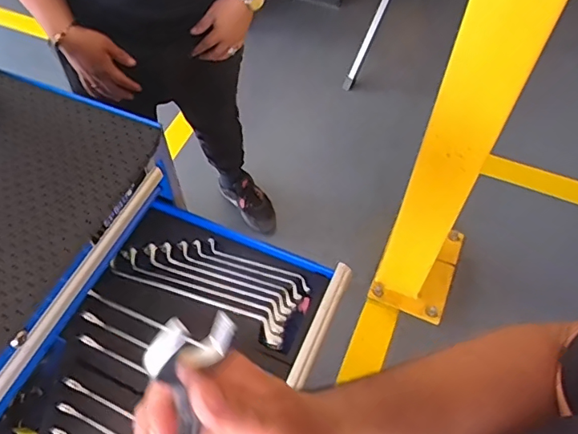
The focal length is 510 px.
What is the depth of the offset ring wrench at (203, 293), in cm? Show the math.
Opposite edges: (111, 261), (283, 343)
Real span across the line of sight: about 28.5 cm
Apparent span = sqrt((283 - 111)^2 + (343 - 261)^2) = 191 px
Depth = focal length * real span / apparent span = 510 * 28.5 / 191 = 76.1 cm
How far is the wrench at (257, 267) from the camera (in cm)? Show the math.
Opposite edges: (210, 253), (310, 294)
Real span across the line of sight: about 17.0 cm
Apparent span = sqrt((310 - 210)^2 + (294 - 253)^2) = 108 px
Depth = focal length * real span / apparent span = 510 * 17.0 / 108 = 80.3 cm
